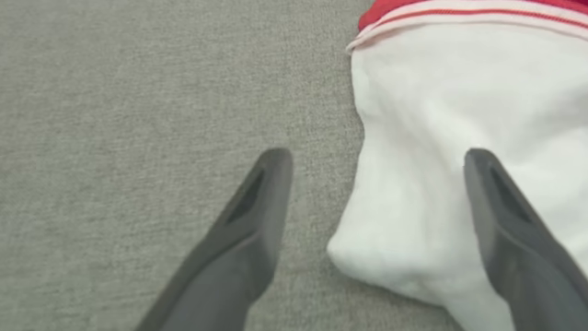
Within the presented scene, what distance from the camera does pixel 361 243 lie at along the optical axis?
0.370 feet

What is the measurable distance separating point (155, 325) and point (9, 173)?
12.9 centimetres

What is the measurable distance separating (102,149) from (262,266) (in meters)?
0.107

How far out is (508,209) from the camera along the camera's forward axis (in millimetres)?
78

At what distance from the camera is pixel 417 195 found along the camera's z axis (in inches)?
4.63

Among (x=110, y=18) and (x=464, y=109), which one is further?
(x=110, y=18)

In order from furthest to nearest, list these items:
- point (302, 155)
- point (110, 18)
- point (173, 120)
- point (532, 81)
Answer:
point (110, 18)
point (173, 120)
point (302, 155)
point (532, 81)

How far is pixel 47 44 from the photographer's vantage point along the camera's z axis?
0.746 ft

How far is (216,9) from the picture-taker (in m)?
0.224

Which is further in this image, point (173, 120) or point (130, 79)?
point (130, 79)

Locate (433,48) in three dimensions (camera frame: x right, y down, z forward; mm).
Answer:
(45, -38, 137)

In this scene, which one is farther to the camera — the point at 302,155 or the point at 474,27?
the point at 302,155

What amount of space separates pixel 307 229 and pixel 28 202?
9.2cm

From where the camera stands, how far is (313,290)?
124 mm

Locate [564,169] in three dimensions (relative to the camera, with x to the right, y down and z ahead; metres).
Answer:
(0.067, 0.001, 0.103)

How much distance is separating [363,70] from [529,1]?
0.061 meters

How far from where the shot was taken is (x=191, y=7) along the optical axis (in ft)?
0.753

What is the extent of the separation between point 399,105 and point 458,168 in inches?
1.33

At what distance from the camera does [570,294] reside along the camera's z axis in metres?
0.061

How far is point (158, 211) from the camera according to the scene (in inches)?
5.91

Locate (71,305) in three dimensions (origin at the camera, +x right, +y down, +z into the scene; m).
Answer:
(-0.058, 0.037, 0.137)

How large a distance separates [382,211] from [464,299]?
0.030 m

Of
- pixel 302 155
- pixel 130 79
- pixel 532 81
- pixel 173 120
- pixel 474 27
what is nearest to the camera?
pixel 532 81
